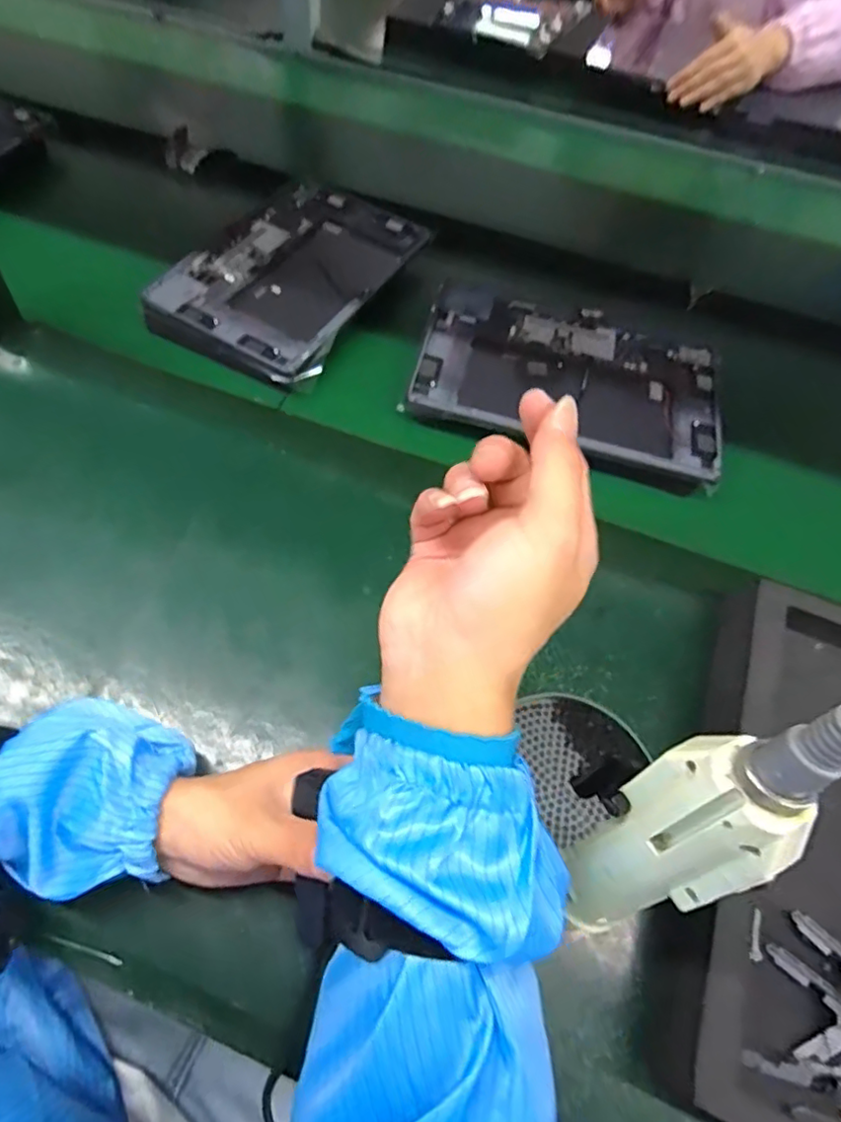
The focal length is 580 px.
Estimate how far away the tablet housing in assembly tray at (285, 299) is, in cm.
56.5
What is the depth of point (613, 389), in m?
0.496
